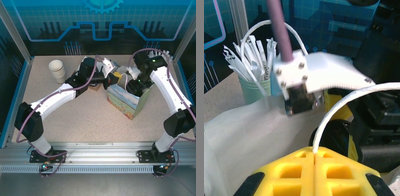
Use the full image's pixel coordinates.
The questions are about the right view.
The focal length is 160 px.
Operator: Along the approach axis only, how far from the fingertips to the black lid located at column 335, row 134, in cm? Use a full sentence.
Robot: In the gripper's forward direction, the gap from the tips to the black lid located at column 335, row 134 measures 9.1 cm.
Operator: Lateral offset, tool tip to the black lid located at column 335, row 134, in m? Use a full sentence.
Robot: The side offset from the fingertips to the black lid located at column 335, row 134 works out to 0.026 m to the right.
